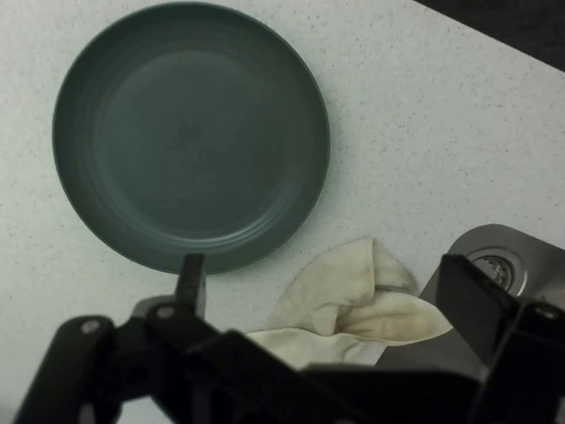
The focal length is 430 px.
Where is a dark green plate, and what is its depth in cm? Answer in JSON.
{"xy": [190, 122], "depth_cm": 41.4}
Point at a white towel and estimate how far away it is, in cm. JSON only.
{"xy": [348, 305], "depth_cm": 45.1}
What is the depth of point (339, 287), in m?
0.434
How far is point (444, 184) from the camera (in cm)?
43.9
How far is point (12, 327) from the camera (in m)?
0.495
